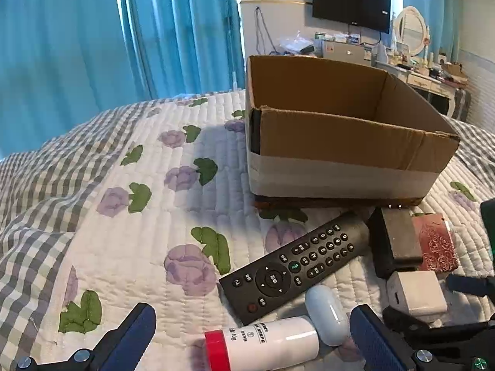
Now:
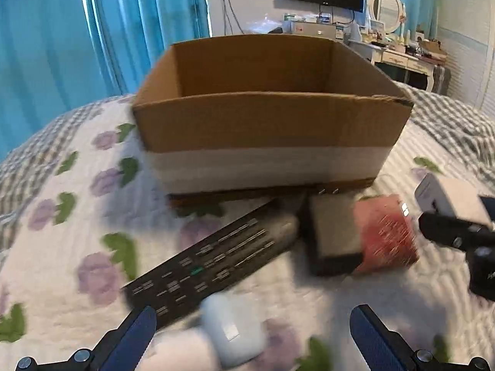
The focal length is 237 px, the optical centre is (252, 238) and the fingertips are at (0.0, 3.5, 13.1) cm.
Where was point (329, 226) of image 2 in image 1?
[396, 236]
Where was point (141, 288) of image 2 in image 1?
[239, 281]
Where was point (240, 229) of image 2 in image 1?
[328, 232]
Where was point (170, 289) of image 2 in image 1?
[269, 283]
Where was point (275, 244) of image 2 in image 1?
[355, 247]
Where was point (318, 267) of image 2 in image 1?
[387, 269]
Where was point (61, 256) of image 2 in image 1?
[142, 246]
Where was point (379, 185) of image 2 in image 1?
[426, 204]
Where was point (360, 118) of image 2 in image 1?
[422, 149]
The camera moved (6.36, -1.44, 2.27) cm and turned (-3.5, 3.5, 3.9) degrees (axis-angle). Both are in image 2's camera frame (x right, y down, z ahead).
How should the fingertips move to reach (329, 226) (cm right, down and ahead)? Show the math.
In image 1: (396, 236)
Lens distortion: too large to triangulate
Depth by eye ~ 17.7 cm
Right of the camera ~ 6.0 cm
Down from the camera ~ -0.9 cm
Offset = (right, down, depth) - fingertips = (6.0, -0.9, 17.7) - (0.0, 3.5, 13.1) = (6.0, -4.4, 4.6) cm
Would closing now pinch that exact spot? no
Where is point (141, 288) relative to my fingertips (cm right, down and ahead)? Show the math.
In image 1: (239, 281)
Lens distortion: too large to triangulate
Depth by eye ~ 16.1 cm
Right of the camera ~ -8.4 cm
Down from the camera ~ 3.7 cm
Offset = (right, down, depth) - fingertips = (-8.4, 3.7, 16.1) - (0.0, 3.5, 13.1) = (-8.4, 0.2, 3.0) cm
Would closing now pinch that exact spot? no
